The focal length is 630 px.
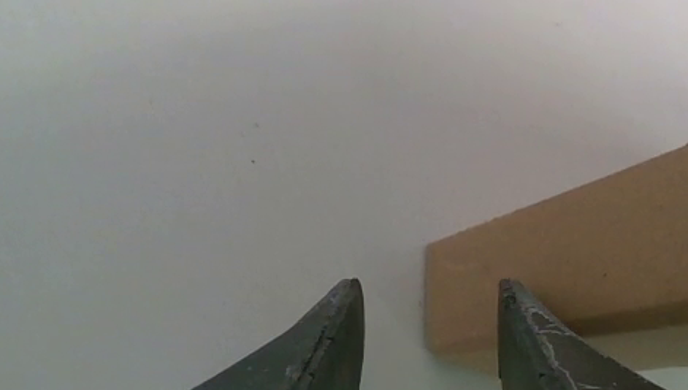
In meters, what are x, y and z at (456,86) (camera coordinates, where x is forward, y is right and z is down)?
(0.209, 0.038, -0.036)

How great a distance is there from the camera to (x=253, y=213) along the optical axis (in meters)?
0.165

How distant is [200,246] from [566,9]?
17.7 centimetres

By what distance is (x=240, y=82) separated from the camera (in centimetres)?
17.3

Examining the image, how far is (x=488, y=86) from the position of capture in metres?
0.216

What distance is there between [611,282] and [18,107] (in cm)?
13.1

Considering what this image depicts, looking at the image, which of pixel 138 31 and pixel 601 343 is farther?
pixel 138 31

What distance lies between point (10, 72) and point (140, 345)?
0.215 ft

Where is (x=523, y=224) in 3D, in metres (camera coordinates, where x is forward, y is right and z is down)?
(0.146, 0.043, 0.007)

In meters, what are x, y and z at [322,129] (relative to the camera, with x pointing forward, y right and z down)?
(0.181, -0.005, -0.018)

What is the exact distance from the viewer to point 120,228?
15.0 cm

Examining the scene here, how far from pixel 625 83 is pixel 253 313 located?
0.188 m

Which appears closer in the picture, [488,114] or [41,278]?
[41,278]

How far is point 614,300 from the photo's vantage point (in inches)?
4.59

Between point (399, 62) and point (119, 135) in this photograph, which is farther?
point (399, 62)

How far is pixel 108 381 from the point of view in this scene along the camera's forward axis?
0.462 ft

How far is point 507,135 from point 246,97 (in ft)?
0.305

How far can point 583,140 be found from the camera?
9.20 inches

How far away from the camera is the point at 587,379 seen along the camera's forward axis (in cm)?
8.2

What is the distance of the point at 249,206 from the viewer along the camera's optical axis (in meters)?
0.165

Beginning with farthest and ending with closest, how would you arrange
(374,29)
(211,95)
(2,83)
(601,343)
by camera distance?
1. (374,29)
2. (211,95)
3. (2,83)
4. (601,343)

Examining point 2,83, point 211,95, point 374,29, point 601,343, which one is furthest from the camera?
point 374,29
